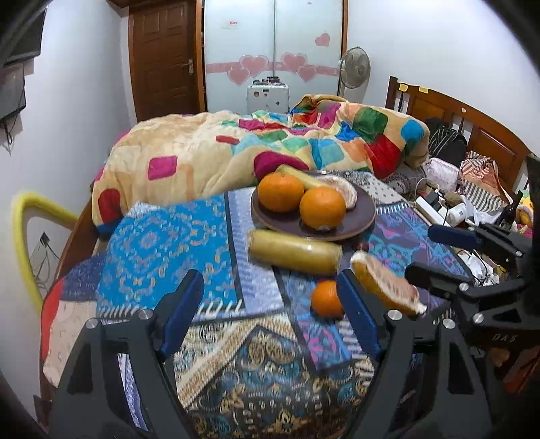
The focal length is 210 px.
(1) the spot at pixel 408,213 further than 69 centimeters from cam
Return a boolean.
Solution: false
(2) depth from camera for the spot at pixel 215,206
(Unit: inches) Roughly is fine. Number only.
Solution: 13
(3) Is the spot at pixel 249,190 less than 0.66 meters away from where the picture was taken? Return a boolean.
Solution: true
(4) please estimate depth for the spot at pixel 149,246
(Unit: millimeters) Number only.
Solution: 265
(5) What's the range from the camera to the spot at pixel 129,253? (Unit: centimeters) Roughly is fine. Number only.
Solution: 25
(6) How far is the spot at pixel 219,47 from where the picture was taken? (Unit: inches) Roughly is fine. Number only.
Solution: 56
